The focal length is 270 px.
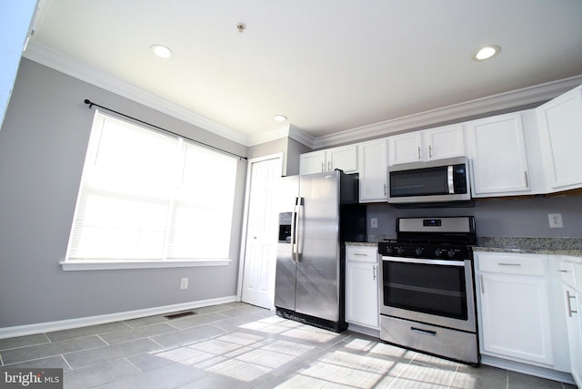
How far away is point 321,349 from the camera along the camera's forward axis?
2.31 metres

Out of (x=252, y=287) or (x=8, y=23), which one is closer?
(x=8, y=23)

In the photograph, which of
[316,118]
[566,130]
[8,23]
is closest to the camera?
[8,23]

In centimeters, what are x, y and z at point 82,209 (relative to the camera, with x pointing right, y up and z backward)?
(-205, -14, -261)

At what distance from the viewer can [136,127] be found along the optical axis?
304 centimetres

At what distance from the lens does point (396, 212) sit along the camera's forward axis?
3227 mm

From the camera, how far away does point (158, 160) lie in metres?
3.22

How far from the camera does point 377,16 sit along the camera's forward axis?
1.92 m

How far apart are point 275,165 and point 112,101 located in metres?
2.07

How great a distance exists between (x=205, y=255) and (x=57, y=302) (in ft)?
5.01

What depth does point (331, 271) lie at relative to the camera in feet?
9.52

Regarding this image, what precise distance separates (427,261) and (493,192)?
91 centimetres

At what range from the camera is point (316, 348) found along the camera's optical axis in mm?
2326

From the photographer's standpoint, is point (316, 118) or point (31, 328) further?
point (316, 118)

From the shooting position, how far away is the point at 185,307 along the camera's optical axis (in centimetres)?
329

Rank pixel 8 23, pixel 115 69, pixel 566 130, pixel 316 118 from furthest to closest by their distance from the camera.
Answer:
pixel 316 118, pixel 115 69, pixel 566 130, pixel 8 23

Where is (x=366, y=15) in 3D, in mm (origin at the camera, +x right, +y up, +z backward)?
(541, 1285, -1914)

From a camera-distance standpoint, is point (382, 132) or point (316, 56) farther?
point (382, 132)

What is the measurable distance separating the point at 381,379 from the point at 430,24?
2561 millimetres

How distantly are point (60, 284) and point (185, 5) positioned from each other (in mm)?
2603

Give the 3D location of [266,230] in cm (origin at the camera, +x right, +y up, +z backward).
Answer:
(-34, -50, -376)

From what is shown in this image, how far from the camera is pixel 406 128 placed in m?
3.39

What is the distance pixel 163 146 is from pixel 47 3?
1.56 meters
